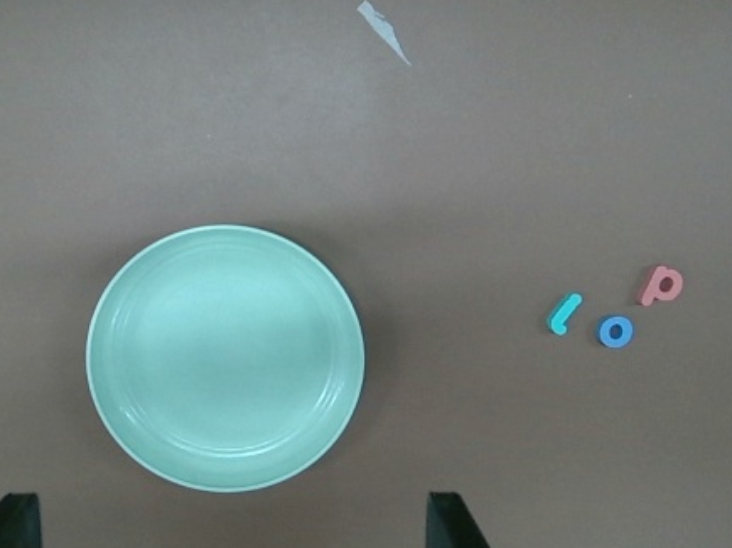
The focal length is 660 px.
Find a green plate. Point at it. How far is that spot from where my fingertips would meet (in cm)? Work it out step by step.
Where the fingertips would meet: pixel (235, 507), depth ≈ 16.4 cm
Green plate: pixel (228, 353), depth ≈ 48.6 cm
Forward = object depth - fingertip depth = 48.6 - 16.4 = 32.2 cm
Right of the fingertips ≈ -2.5 cm
Down from the fingertips ≈ 0.7 cm
Straight-line distance = √(forward² + right² + down²) = √(32.2² + (-2.5)² + 0.7²) = 32.3 cm
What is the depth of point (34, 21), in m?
0.451
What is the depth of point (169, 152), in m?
0.467
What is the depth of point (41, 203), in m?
0.470
